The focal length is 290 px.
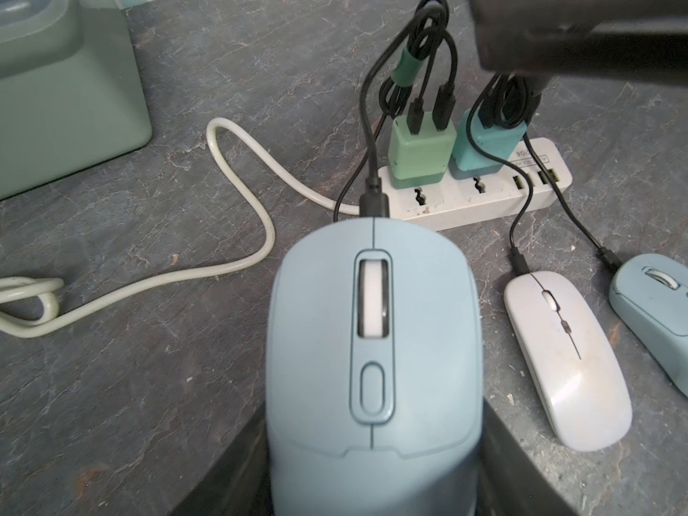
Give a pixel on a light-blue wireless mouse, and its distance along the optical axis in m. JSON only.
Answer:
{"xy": [374, 357], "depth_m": 0.068}

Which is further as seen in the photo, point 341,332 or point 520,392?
point 520,392

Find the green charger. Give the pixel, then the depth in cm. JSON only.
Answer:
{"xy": [421, 152], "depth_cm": 18.5}

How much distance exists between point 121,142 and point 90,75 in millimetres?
59

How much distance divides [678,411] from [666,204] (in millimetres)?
165

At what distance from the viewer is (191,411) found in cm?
20.7

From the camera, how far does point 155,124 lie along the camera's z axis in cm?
29.7

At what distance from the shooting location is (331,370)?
0.228ft

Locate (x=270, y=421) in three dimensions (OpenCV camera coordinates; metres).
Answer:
(-0.017, 0.038, 0.075)

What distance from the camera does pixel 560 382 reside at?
17.1cm

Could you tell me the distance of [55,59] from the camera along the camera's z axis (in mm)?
191

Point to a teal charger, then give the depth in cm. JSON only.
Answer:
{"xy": [486, 142], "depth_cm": 18.5}

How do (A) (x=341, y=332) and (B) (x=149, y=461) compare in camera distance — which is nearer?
(A) (x=341, y=332)

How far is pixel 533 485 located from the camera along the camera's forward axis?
0.192ft

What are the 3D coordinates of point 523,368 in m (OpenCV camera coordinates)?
(0.130, 0.074, 0.197)

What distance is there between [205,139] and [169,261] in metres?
0.116

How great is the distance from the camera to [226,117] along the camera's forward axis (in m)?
0.296

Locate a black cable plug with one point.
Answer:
(374, 203)

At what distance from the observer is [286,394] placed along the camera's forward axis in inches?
2.86

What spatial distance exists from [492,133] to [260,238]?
190 millimetres
